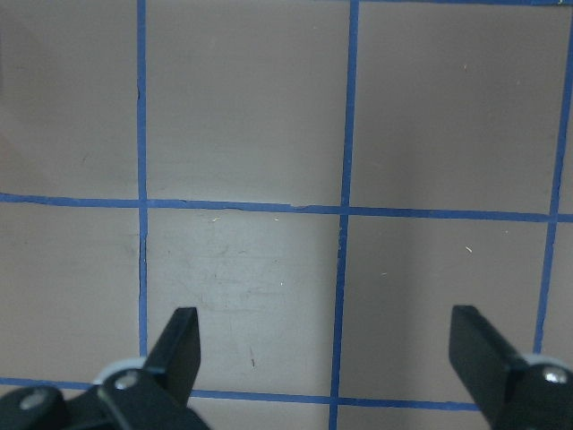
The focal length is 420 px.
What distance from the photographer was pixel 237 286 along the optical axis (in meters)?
0.507

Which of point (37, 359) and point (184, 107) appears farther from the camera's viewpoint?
point (37, 359)

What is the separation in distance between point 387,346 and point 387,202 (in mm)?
175

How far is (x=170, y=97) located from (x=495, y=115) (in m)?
0.371

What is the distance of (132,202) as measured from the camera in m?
0.500

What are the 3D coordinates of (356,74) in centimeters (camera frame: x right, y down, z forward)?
(7.1, -15.7, 47.3)

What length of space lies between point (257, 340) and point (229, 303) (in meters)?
0.058

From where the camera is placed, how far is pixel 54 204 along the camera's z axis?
50.4 cm

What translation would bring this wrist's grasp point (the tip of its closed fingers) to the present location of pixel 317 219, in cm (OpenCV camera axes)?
(1.6, -3.1, 33.5)

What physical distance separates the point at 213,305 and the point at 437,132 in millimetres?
334

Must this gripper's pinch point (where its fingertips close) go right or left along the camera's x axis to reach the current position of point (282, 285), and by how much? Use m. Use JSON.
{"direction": "left", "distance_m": 0.025}

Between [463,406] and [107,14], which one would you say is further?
[463,406]

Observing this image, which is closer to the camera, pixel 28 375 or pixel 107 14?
pixel 107 14

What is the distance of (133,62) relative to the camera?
0.480m

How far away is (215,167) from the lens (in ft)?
1.611

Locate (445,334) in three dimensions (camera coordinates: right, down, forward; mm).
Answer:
(183, 146, 505)

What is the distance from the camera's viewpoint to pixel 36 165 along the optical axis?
0.498m

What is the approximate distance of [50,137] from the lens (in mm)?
494

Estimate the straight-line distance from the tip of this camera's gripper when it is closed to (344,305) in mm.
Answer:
357

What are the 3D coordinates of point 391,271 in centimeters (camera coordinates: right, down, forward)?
(11.6, 6.9, 49.8)

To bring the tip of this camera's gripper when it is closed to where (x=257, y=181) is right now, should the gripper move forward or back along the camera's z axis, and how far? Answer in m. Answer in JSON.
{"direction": "forward", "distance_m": 0.332}

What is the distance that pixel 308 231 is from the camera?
49.6cm

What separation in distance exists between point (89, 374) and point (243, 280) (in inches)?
9.21

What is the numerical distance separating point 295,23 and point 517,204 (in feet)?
1.072

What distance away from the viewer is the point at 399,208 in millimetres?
489
